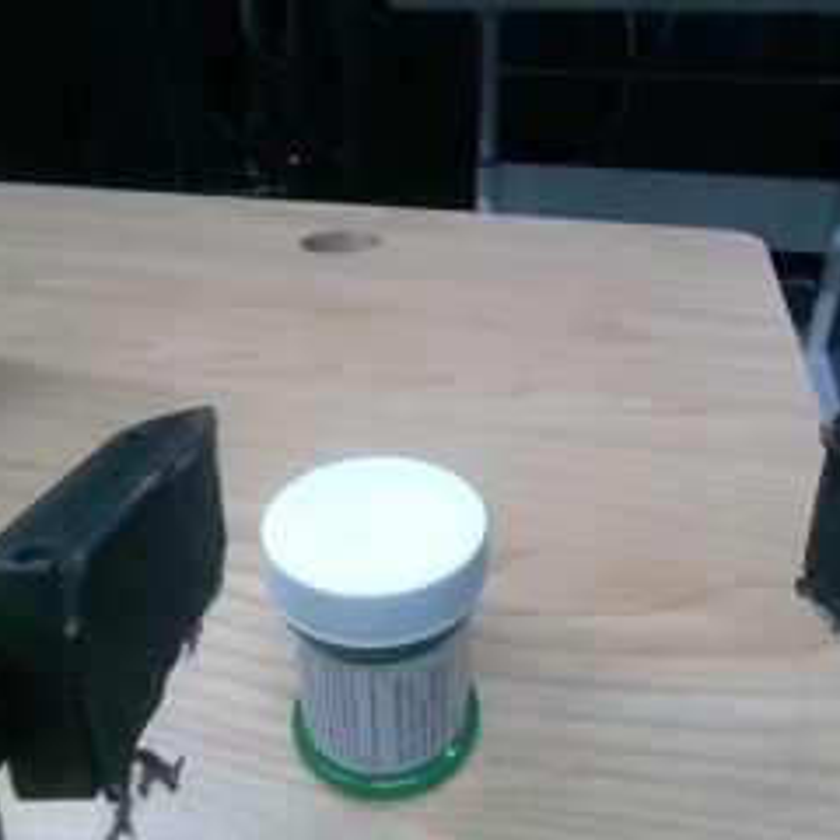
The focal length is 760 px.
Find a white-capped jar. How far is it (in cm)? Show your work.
Position in the image: (376, 523)
Edges: (374, 460), (374, 796)
Apparent span = 796 - 460 = 336 px
Physical span ≈ 6.5 cm
Depth = focal length * physical span / apparent span = 760 * 6.5 / 336 = 14.7 cm
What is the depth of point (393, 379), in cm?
30.3
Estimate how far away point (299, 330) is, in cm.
34.6
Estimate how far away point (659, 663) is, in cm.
17.8
